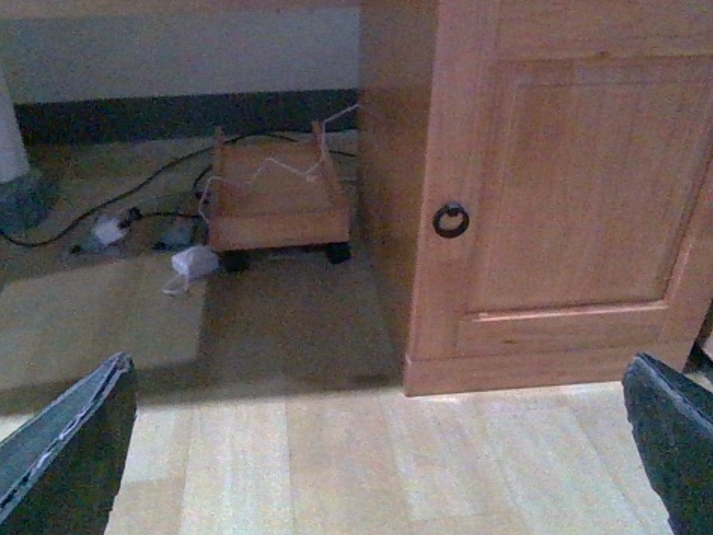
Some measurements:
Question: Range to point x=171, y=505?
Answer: 70.0 cm

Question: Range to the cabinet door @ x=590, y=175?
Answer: 69.4 cm

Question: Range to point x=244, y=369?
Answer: 90.2 cm

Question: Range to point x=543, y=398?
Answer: 86.5 cm

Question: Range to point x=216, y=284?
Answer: 108.6 cm

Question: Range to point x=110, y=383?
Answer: 8.8 cm

